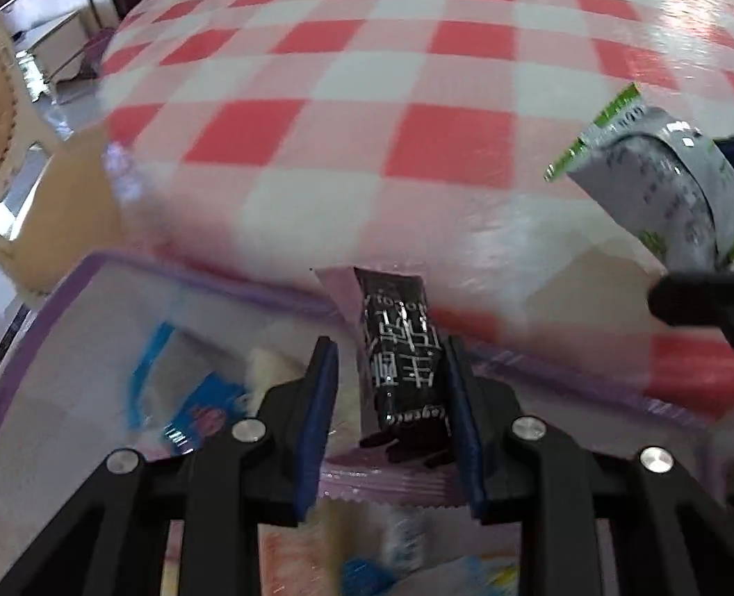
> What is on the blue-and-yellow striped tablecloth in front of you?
The tablecloth is checked, red and white.
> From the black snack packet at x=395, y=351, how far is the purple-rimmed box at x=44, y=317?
About 8.1 in.
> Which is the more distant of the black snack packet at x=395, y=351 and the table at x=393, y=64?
The table.
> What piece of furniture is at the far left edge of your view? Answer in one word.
Chair
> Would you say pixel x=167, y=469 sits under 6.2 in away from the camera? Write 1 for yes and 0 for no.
1
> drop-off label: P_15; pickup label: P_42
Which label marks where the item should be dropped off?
P_15
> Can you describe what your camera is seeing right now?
My gripper is around a small dark packet above an open container of assorted packets, with a checked cloth behind it and another packet at the right.
